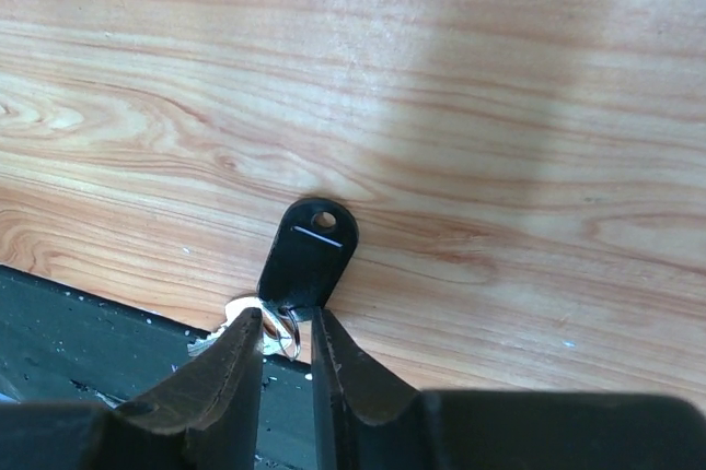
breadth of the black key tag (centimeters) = 2
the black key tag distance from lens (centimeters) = 13
